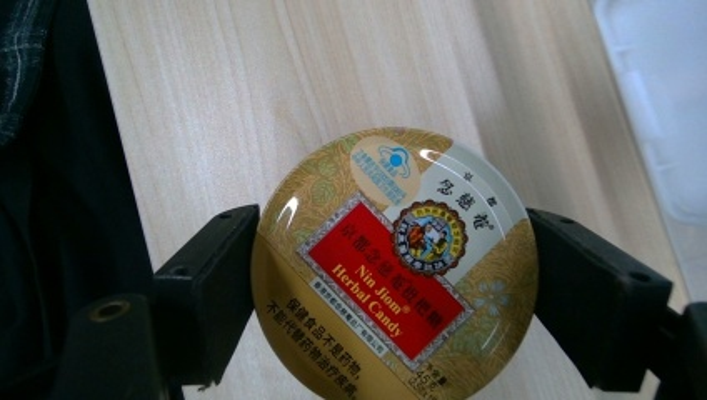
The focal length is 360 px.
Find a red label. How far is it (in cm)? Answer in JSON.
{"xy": [404, 299], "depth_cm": 7.5}
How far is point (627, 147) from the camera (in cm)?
15.1
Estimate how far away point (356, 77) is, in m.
0.155
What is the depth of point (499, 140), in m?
0.152
